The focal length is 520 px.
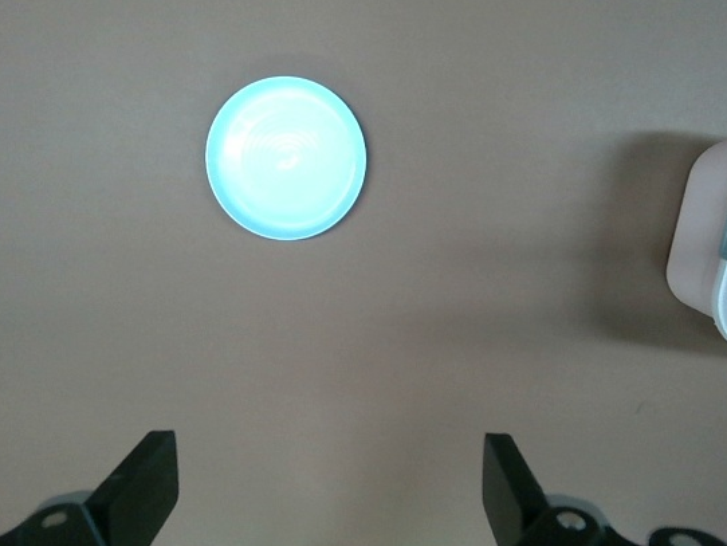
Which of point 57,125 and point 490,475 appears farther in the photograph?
point 57,125

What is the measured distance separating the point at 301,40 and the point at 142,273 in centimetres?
33.6

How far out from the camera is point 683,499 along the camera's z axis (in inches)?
26.62

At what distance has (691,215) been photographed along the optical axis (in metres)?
0.57

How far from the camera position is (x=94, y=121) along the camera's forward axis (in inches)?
23.87

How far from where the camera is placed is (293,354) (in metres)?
0.65

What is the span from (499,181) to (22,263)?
592 mm

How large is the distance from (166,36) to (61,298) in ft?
1.13

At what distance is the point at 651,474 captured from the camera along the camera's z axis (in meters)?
0.67

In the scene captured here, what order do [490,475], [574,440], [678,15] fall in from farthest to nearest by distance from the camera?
[574,440] → [678,15] → [490,475]

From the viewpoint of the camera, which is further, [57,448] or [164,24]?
[57,448]

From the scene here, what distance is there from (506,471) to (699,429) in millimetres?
678

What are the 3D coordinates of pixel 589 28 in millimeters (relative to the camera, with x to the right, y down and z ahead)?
(254, -275, 577)

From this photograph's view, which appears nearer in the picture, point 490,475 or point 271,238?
point 490,475

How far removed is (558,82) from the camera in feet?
1.93

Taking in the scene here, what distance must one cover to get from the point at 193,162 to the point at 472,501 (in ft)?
1.82

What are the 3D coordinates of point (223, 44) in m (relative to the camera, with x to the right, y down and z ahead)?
(-0.160, -0.261, 0.588)

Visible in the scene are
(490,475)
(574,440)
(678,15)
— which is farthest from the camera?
(574,440)

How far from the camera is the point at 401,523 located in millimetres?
691

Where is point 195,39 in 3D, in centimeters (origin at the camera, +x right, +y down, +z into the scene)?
(-19.3, -26.7, 58.8)

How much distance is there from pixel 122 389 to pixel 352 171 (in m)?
0.40

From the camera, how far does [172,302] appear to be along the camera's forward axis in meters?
0.64

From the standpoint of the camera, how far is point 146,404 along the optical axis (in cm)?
66.8
